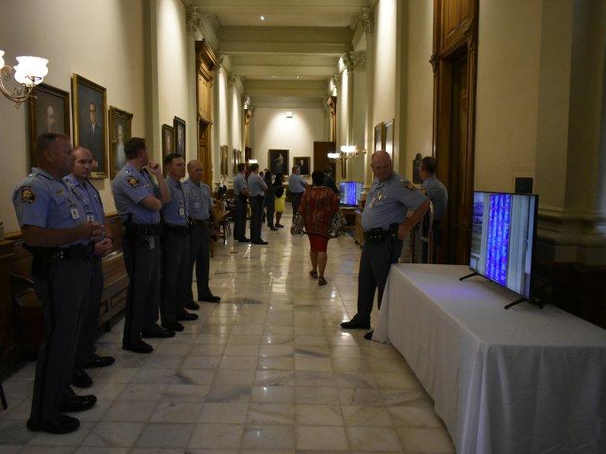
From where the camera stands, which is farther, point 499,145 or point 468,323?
point 499,145

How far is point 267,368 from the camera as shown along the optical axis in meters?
4.32

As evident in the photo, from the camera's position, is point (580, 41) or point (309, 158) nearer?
point (580, 41)

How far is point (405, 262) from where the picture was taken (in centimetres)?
669

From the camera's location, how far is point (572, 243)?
3534 millimetres

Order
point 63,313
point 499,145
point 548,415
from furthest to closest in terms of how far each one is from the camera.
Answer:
point 499,145 > point 63,313 > point 548,415

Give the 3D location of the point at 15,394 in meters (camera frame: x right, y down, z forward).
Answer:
(-1.91, 1.11, 3.74)

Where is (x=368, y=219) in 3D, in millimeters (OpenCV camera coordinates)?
(569, -65, 4958)

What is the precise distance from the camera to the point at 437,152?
6.93m

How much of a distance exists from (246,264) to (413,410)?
5.93m

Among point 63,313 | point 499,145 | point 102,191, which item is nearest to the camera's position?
point 63,313

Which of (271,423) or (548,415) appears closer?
(548,415)

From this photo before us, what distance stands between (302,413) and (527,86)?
9.81 feet

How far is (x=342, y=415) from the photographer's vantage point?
3486 millimetres

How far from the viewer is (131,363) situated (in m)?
4.39

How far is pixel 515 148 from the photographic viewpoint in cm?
468

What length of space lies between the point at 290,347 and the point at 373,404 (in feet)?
4.42

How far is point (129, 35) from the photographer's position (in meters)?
7.94

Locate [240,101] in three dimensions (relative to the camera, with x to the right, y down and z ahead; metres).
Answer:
(-2.57, -5.12, 23.16)

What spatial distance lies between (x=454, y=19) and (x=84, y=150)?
457 cm

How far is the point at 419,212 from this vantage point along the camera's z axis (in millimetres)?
4718

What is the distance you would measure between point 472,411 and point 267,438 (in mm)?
1186

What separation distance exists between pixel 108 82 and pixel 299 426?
5.22 metres
